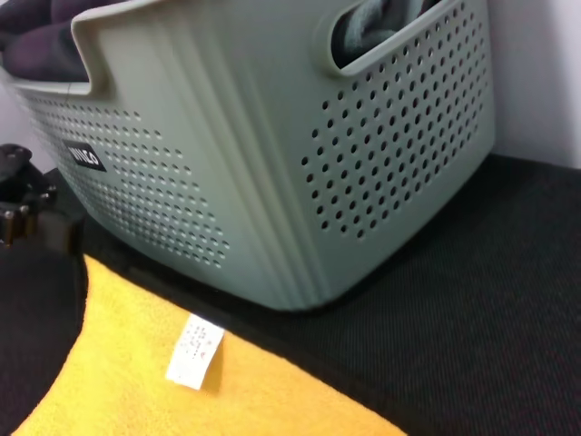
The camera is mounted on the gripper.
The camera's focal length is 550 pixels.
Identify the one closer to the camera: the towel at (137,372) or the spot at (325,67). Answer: the spot at (325,67)
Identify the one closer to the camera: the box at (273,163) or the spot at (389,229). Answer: the box at (273,163)
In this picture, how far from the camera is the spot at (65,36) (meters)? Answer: 0.302 m
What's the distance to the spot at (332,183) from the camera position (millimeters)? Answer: 288 mm
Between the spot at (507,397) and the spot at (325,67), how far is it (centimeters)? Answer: 16.8 cm
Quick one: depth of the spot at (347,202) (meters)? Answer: 0.297 m
